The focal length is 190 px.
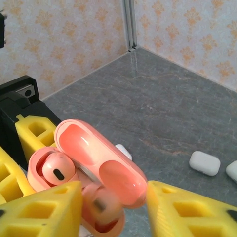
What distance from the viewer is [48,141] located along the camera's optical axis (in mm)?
125

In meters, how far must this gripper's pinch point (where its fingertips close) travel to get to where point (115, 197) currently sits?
0.007

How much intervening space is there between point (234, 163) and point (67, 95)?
53.5 centimetres

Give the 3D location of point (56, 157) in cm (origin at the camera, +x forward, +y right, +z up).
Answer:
(9.7, -3.2, -2.0)

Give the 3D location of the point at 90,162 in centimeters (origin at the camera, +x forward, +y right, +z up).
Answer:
(10.3, -1.5, -2.3)

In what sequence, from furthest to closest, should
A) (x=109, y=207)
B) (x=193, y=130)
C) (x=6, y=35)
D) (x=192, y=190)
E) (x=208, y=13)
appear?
(x=6, y=35) → (x=208, y=13) → (x=193, y=130) → (x=192, y=190) → (x=109, y=207)

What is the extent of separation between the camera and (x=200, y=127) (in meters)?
0.505

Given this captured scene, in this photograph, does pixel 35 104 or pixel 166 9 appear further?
pixel 166 9

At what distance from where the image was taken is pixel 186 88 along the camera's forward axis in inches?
24.15

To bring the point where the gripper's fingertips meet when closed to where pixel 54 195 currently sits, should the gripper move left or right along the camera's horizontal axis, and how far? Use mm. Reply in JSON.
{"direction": "left", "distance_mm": 23}

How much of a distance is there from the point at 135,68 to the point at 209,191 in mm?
487

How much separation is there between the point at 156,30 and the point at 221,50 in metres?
0.266

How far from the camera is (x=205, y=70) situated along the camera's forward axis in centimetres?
64.5

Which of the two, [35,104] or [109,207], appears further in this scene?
[35,104]

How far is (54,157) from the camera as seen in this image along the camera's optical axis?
0.097 m

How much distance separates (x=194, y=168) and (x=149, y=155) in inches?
4.10

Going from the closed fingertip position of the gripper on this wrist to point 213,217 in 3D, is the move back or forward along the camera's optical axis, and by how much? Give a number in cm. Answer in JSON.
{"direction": "back", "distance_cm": 3.3}

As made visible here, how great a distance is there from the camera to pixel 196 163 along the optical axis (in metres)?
0.421

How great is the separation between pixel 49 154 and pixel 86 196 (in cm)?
3.1

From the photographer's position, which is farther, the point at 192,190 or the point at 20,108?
the point at 192,190

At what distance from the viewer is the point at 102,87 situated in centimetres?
68.1

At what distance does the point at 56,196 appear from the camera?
0.073 metres

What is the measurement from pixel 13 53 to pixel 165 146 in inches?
22.02

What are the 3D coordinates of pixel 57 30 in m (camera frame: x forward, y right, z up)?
(0.665, -0.214, 0.309)

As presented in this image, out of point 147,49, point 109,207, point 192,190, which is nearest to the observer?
point 109,207

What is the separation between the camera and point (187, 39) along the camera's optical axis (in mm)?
641

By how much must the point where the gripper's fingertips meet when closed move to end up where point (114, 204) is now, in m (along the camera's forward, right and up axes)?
(0.002, 0.000, -0.008)
